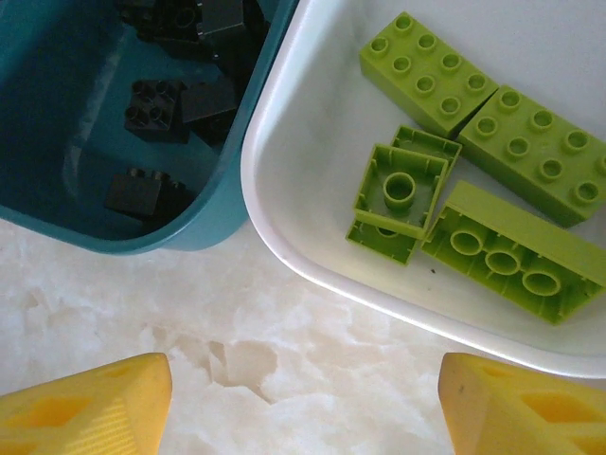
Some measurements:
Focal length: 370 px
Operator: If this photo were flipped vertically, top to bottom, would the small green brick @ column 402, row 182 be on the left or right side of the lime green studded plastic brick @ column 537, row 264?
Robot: left
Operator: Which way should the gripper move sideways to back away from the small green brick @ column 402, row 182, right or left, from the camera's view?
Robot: left
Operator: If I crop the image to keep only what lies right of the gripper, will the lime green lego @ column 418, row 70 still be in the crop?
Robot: yes
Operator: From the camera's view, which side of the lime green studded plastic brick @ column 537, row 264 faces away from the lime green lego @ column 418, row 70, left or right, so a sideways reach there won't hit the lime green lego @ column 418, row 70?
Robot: right
